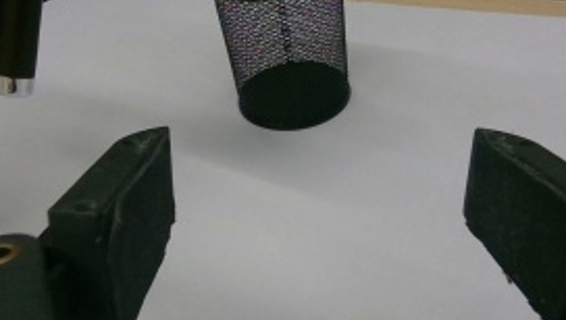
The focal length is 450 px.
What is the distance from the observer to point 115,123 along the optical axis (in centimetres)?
34.1

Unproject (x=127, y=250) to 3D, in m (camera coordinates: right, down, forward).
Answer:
(-0.025, 0.014, 0.073)

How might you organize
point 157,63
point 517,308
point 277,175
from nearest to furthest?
point 517,308, point 277,175, point 157,63

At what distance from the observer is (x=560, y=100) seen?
11.46 inches

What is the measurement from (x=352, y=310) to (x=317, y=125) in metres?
0.14

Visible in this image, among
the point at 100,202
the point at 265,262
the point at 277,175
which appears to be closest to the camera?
the point at 100,202

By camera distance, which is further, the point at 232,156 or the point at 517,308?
the point at 232,156

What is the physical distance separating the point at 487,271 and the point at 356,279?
5.9 centimetres

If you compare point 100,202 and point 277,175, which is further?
point 277,175

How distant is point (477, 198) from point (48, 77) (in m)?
0.41

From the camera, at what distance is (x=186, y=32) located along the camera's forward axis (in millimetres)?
448

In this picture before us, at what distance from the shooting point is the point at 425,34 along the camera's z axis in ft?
1.25

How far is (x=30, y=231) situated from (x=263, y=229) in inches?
5.48

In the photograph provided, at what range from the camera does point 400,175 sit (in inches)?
10.29

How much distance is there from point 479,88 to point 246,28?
0.555 feet

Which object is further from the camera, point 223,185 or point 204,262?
point 223,185

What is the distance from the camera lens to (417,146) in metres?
0.28

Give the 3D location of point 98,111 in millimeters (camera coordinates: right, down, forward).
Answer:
(-147, -39, 357)

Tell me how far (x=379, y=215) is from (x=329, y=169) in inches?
1.78

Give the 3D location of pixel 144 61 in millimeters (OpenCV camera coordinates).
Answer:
(-128, -92, 413)

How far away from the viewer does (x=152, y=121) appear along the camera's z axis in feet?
1.11

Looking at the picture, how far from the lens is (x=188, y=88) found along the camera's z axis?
1.204ft

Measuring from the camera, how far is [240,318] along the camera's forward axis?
8.24 inches
